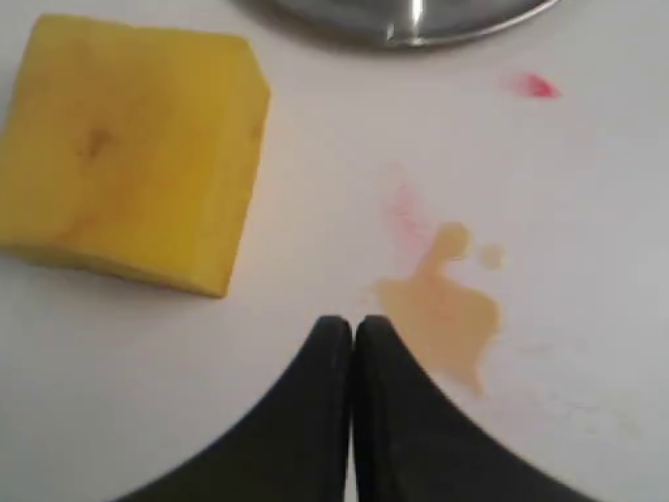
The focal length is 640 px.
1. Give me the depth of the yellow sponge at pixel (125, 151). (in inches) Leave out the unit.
10.9
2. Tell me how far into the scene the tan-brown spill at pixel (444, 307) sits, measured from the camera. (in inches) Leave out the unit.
12.6
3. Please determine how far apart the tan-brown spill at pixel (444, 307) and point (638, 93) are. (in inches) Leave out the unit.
6.2
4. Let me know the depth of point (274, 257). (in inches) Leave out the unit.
13.1
